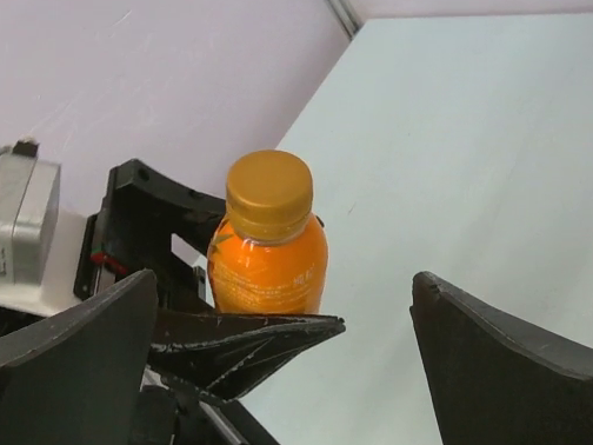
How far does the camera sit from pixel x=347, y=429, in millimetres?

Roughly 520 millimetres.

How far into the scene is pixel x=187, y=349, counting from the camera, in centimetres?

Close to 22.6 centimetres.

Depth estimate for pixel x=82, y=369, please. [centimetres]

9.5 centimetres, roughly.

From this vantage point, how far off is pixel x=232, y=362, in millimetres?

It's 243 millimetres away.

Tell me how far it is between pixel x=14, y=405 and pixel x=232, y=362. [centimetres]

It's about 17.8 centimetres.

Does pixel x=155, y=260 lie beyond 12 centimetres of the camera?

yes

